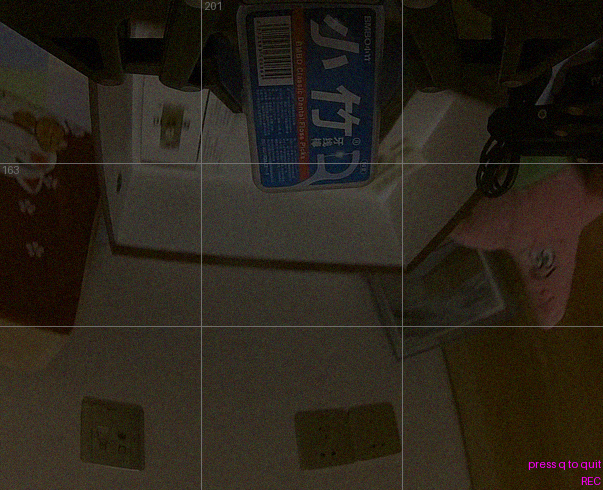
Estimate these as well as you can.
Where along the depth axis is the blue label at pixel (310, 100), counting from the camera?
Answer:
I'd estimate 0.117 metres.
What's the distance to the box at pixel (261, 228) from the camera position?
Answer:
Maybe 0.406 metres.
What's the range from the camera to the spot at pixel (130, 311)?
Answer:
Approximately 0.483 metres.
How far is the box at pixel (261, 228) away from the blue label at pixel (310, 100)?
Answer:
I get 0.294 metres.
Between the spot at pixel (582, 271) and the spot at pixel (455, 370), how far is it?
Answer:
It's about 0.298 metres.
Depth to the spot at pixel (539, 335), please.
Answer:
It's 0.454 metres away.
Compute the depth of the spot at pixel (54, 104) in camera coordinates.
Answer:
0.302 metres.
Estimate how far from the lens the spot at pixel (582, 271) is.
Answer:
Looks like 0.395 metres.
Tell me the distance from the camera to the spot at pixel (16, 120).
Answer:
It's 0.274 metres away.
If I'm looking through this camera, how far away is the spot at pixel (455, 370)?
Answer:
Somewhere near 0.605 metres.
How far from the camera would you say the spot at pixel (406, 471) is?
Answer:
About 0.497 metres from the camera.
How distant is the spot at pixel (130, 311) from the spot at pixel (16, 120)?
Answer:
Somewhere around 0.303 metres.
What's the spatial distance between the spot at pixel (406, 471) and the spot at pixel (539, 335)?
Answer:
About 0.293 metres, straight-line.
